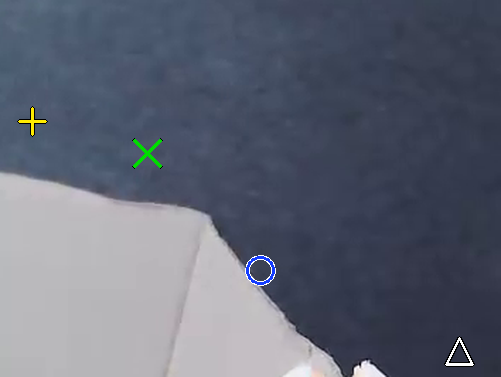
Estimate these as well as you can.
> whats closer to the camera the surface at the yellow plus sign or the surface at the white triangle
the surface at the white triangle
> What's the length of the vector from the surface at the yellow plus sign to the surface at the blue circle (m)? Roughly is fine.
roughly 0.17 meters
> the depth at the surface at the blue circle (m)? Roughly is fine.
roughly 0.33 meters
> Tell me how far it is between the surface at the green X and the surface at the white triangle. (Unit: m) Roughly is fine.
roughly 0.18 meters
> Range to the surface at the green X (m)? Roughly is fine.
roughly 0.38 meters
